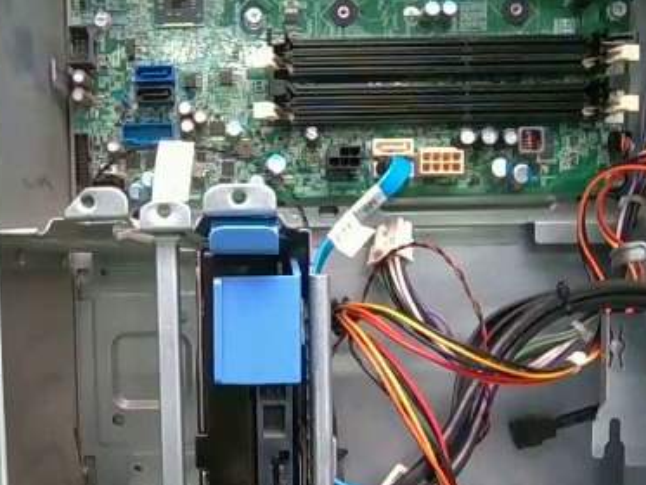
Input: Which is the more faraway one, point (362,444) or the point at (260,343)?
Output: Point (362,444) is more distant.
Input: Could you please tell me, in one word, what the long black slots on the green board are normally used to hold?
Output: Memory
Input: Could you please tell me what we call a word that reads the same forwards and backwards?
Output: A palindrome
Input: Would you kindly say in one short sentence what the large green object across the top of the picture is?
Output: It is a computer motherboard.
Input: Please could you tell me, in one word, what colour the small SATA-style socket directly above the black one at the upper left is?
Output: Blue
